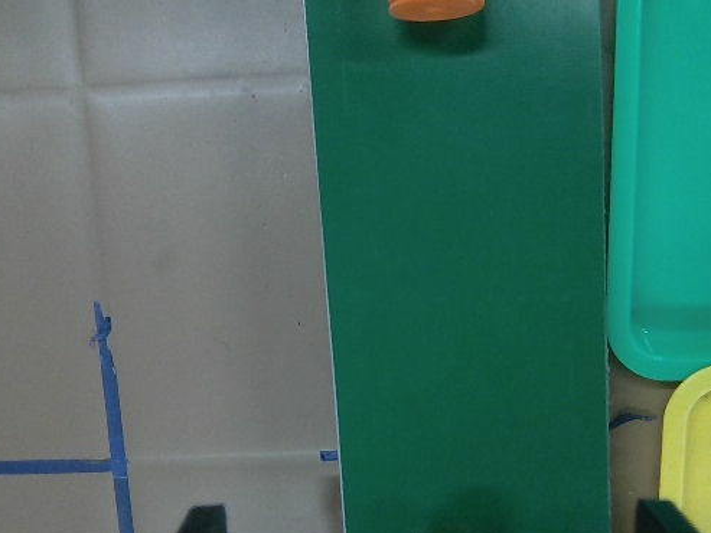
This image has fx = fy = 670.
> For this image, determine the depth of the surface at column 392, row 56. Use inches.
13 inches
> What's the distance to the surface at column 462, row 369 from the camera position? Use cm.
36 centimeters
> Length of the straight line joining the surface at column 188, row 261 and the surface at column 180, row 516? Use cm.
18 centimeters
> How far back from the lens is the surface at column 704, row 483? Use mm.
426 millimeters
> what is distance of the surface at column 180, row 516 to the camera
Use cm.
46 centimeters
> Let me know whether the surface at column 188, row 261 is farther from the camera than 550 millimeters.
no
